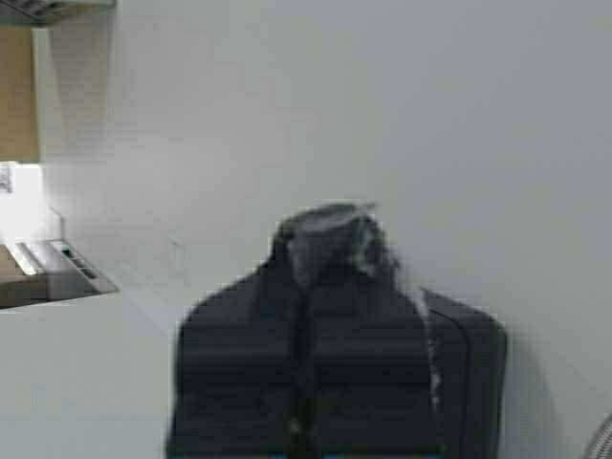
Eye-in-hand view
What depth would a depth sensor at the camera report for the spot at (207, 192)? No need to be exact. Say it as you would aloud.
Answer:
One hundred twenty-six centimetres.
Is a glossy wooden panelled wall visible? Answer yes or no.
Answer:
No.
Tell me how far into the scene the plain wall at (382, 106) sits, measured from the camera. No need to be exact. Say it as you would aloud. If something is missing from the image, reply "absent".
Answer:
Seventy-eight centimetres.
